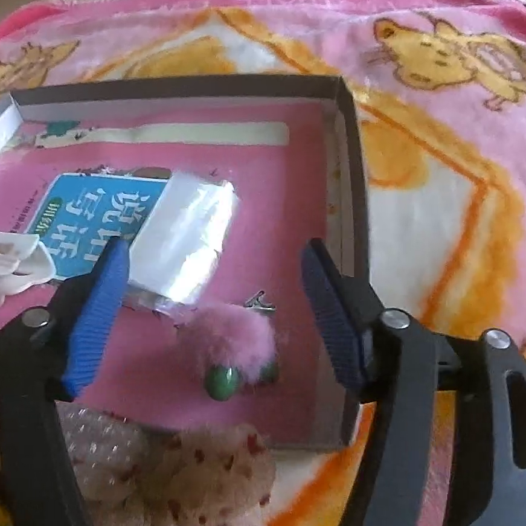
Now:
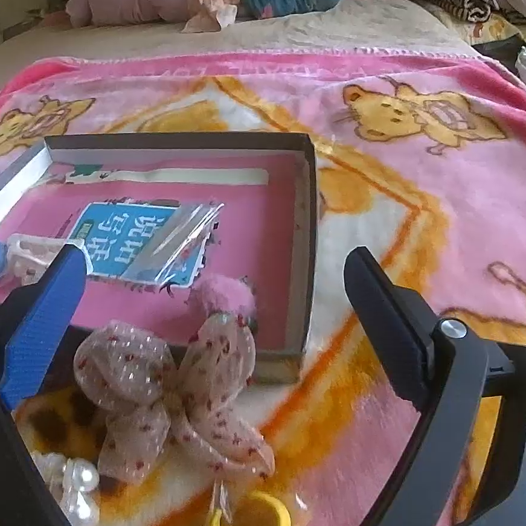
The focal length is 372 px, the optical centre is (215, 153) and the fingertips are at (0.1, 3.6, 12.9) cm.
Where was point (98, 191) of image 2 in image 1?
[72, 157]
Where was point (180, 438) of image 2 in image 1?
out of view
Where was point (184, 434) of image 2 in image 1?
out of view
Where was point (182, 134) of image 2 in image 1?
[179, 79]
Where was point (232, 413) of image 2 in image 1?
[239, 511]
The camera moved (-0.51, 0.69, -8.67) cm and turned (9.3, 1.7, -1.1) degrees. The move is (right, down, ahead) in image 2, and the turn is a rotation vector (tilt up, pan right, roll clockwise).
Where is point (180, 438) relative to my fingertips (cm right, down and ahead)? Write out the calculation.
In image 1: out of view, so can't triangulate
Depth by eye ≈ 13.6 cm
Right of the camera ≈ -1.6 cm
Down from the camera ≈ 13.4 cm
Offset = (right, down, depth) − fingertips = (-1.6, 13.4, 13.6) − (0.1, 3.6, 12.9) = (-1.7, 9.8, 0.7) cm
If I closed now, would that point be between the fingertips? no
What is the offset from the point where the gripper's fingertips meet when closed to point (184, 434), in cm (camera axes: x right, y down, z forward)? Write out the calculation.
In image 1: out of view, so can't triangulate
Depth by eye ≈ 13.6 cm
Right of the camera ≈ -1.4 cm
Down from the camera ≈ 13.1 cm
Offset = (right, down, depth) − fingertips = (-1.4, 13.1, 13.6) − (0.1, 3.6, 12.9) = (-1.5, 9.5, 0.7) cm
If I closed now, would that point be between the fingertips? no
